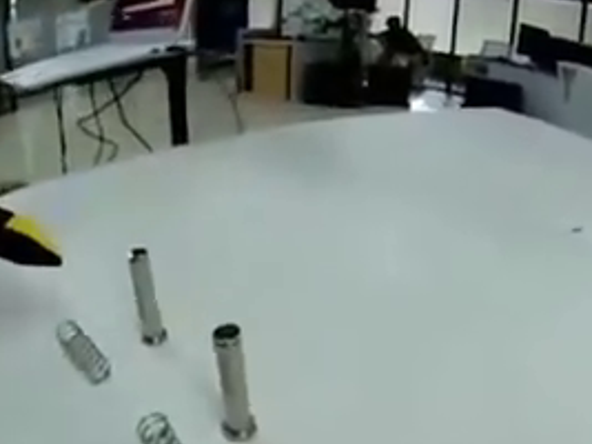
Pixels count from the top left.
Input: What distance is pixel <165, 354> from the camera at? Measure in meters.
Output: 0.255
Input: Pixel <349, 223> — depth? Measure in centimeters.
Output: 42.3
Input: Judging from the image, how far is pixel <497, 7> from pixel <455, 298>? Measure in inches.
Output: 212.5
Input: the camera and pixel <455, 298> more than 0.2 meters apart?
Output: yes
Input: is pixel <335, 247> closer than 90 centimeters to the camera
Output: yes
